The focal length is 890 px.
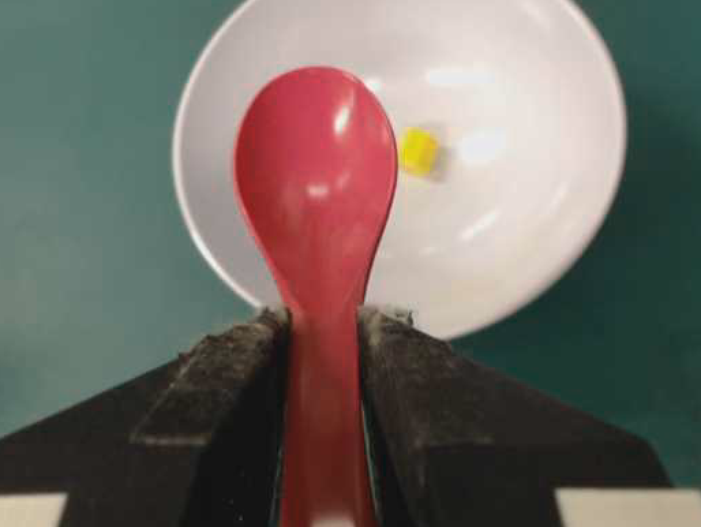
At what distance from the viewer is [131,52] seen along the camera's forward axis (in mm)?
413

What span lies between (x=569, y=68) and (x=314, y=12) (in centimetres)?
9.9

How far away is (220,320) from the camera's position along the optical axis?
361mm

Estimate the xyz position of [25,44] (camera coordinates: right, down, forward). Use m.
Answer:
(-0.155, -0.104, 0.423)

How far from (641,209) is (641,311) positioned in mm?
42

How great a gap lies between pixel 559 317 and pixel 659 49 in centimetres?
12.5

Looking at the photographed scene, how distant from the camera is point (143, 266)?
0.37 metres

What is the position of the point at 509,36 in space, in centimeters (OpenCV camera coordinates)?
(6.0, -8.6, 33.8)

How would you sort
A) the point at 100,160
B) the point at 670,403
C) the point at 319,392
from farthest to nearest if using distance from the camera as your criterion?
the point at 100,160
the point at 670,403
the point at 319,392

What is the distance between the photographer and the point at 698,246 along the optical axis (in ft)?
1.13

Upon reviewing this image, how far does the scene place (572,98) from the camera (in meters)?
0.32

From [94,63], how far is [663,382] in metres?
0.28

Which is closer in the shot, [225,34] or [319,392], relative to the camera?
[319,392]

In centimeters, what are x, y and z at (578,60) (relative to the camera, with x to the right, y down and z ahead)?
(7.9, -7.0, 31.2)

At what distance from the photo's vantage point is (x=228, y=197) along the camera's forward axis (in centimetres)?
32.7

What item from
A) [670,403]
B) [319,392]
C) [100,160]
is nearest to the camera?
[319,392]

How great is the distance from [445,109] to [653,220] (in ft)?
0.31

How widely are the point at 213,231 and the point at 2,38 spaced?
7.65 inches

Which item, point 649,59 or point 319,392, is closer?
point 319,392

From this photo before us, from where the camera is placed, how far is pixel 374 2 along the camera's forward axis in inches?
13.69

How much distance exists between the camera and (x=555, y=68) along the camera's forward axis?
325mm

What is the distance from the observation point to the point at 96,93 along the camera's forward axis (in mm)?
408
